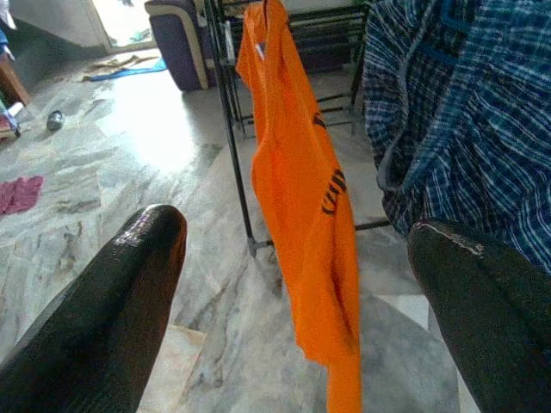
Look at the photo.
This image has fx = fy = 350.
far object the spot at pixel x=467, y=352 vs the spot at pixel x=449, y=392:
the spot at pixel x=449, y=392
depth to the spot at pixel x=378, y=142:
55 centimetres
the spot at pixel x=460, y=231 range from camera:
8 centimetres
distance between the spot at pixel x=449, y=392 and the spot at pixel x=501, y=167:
59 centimetres
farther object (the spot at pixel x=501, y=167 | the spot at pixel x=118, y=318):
the spot at pixel x=501, y=167
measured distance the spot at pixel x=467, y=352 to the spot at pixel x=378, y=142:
51 centimetres
